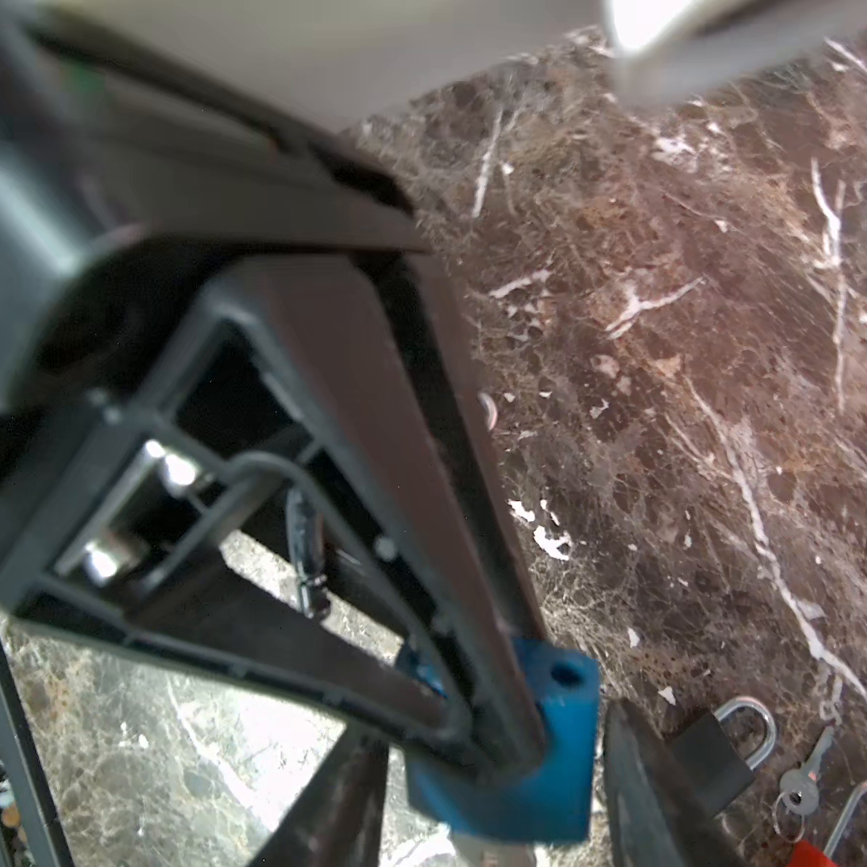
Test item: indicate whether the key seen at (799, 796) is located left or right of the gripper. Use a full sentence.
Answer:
With the gripper as reference, the key seen at (799, 796) sits to the right.
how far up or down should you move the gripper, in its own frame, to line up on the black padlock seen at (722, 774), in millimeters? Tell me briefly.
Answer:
Shift 128 mm down.
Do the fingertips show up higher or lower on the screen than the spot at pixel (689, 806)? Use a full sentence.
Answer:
In the picture, the fingertips appear higher than the spot at pixel (689, 806).
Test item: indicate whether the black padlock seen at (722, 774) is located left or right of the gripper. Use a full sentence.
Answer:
With the gripper as reference, the black padlock seen at (722, 774) sits to the right.
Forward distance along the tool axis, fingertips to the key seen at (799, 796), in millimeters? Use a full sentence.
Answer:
In the gripper's forward direction, the gap from the tips to the key seen at (799, 796) measures 67 mm.
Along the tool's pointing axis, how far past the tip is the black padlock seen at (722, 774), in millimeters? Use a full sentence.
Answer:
The forward distance from the fingertips along the gripper's axis to the black padlock seen at (722, 774) is 68 mm.
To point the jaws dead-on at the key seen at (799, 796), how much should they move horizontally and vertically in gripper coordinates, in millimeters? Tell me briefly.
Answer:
The gripper should go 140 mm right and 142 mm down.
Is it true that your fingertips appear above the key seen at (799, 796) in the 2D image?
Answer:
Yes.
